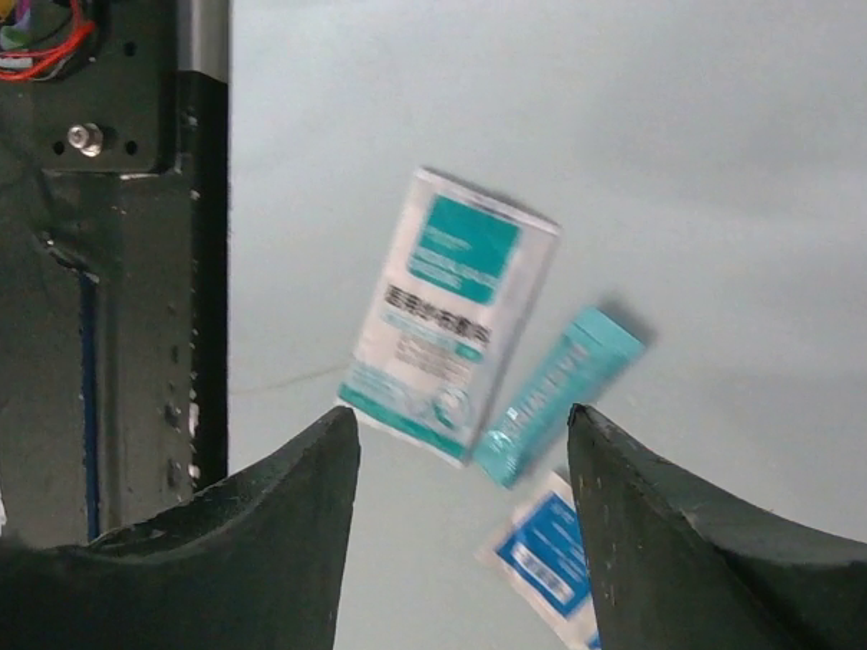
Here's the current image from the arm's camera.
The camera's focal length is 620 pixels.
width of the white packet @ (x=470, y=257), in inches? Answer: 2.3 inches
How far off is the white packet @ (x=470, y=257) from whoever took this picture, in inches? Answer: 9.2 inches
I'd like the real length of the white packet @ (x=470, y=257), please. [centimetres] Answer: 10.0 centimetres
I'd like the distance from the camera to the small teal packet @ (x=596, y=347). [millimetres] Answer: 222 millimetres
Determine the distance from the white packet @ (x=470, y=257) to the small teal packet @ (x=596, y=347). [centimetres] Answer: 5.8 centimetres
